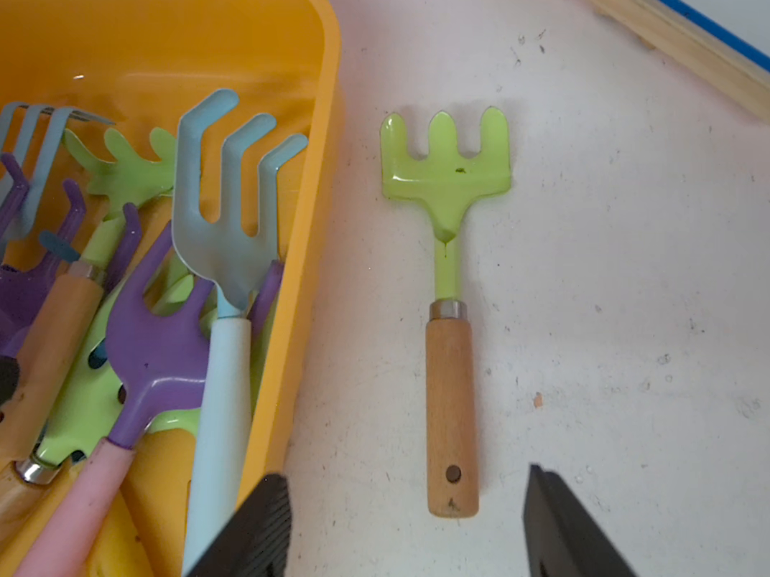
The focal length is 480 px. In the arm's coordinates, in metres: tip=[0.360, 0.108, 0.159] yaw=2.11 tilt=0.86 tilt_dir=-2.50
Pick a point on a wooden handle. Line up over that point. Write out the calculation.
Wooden handle: pixel (453, 460)
Where the gripper would land: (449, 467)
Offset right in the picture ≈ 0.002 m
Offset up in the picture ≈ 0.003 m
Picture right, in the arm's axes = (cos(yaw), sin(yaw)) = (cos(2.11), sin(2.11)) = (-0.513, 0.858)
Picture up, in the arm's axes = (-sin(yaw), cos(yaw)) = (-0.858, -0.513)
Move = offset right * picture right + offset up * picture up = 0.002 * (-0.513, 0.858) + 0.003 * (-0.858, -0.513) = (-0.004, 0.000) m
Goal = tip + move = (0.360, 0.108) + (-0.004, 0.000) = (0.356, 0.108) m
Length of the move = sqrt((-0.004)^2 + 0.000^2) = 0.004 m
Lined up to begin with (within 0.02 m)? 0.004 < 0.02, so yes
